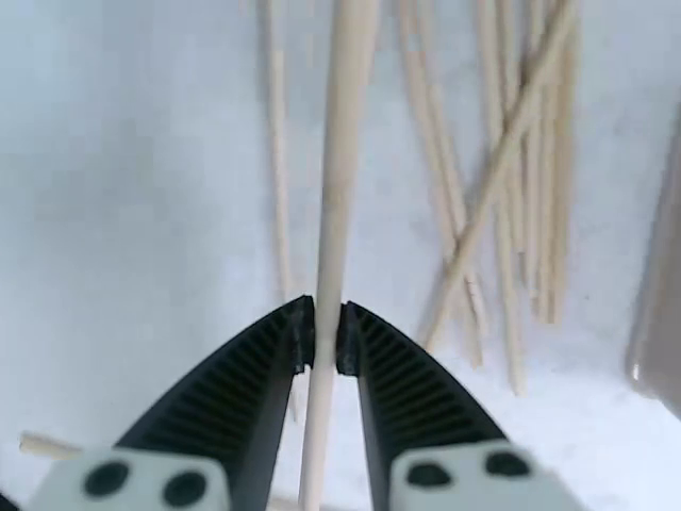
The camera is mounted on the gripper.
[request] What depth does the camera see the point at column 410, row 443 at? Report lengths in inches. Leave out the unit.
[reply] 3.4
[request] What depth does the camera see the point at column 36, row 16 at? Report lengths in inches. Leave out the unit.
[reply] 6.1
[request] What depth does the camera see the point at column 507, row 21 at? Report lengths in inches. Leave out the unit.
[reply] 6.2
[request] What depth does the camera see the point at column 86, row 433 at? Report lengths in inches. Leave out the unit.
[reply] 8.3
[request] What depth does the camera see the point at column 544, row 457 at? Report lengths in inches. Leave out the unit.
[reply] 8.9
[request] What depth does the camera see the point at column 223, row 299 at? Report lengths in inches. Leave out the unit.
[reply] 7.6
